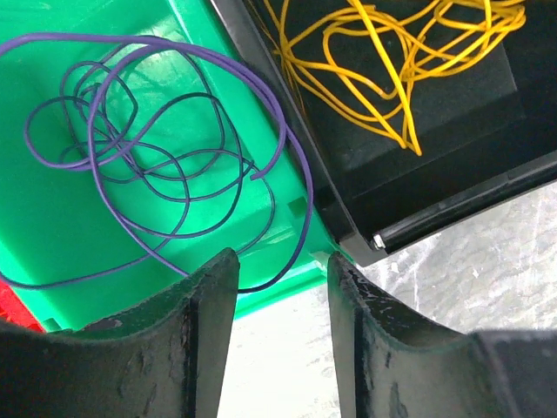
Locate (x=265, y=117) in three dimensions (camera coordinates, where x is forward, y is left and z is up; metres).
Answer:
(0.122, 0.004, 0.029)

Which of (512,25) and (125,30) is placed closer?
(512,25)

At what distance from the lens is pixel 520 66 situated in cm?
17.1

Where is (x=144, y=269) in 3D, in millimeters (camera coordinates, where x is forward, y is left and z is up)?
(214, 75, -34)

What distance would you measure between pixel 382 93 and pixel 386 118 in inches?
0.51

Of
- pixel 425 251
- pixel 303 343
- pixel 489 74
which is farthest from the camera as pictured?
pixel 303 343

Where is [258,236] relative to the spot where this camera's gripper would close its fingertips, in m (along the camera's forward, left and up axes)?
(0.066, 0.013, 0.003)

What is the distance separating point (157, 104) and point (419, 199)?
14.2 centimetres

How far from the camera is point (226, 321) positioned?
124 mm

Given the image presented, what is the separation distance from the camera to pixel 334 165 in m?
0.203

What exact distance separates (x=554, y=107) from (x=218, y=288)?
16.4 centimetres

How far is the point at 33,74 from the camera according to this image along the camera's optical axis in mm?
189

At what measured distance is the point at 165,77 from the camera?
0.638ft

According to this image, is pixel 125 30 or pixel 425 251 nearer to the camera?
pixel 125 30

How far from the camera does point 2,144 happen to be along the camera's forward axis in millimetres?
162

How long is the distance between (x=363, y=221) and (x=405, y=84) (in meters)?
0.071

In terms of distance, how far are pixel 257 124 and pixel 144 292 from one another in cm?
12.9

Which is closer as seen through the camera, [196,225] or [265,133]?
[265,133]

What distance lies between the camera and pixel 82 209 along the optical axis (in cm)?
18.9

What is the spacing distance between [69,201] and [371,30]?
160 millimetres

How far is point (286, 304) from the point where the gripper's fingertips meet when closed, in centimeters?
9.7

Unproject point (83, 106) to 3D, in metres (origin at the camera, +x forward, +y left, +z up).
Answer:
(0.200, 0.101, 0.053)

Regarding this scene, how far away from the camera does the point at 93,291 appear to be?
175 mm

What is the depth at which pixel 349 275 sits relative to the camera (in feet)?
0.357

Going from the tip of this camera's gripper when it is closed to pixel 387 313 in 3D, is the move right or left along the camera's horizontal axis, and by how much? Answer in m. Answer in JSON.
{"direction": "right", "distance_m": 0.023}

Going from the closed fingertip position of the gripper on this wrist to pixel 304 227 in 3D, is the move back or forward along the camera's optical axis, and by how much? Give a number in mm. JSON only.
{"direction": "back", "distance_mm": 21}

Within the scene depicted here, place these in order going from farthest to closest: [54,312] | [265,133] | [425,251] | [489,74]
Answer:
[425,251] → [489,74] → [54,312] → [265,133]
